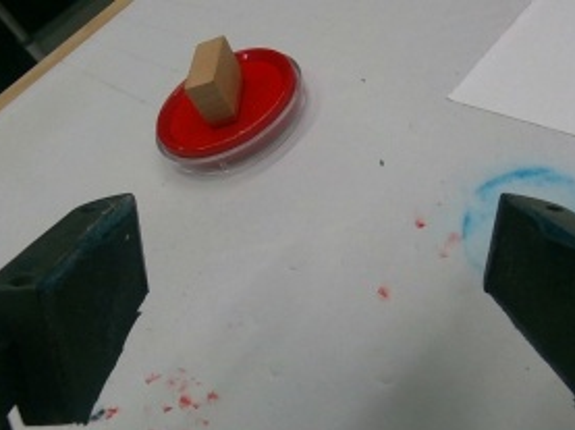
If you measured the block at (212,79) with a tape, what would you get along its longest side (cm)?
4 cm.

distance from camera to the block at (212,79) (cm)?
19 cm.

